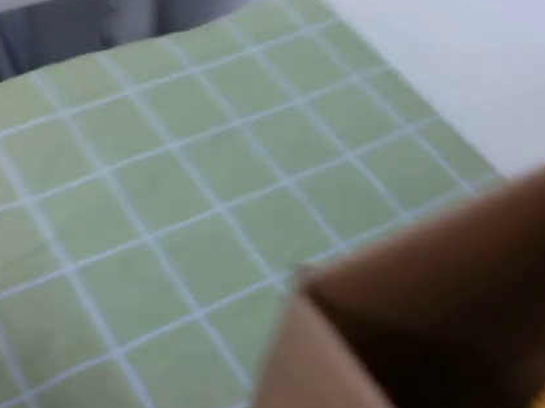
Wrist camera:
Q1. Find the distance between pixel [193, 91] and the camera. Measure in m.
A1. 0.420 metres or so.

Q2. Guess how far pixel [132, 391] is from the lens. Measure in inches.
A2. It's roughly 12.2 inches from the lens.

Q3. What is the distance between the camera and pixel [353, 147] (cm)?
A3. That's 40.6 centimetres.

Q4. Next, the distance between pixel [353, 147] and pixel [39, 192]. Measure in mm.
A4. Approximately 157 millimetres.

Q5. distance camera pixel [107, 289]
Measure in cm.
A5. Somewhere near 33.8 centimetres.

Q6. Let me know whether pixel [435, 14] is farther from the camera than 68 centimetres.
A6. No

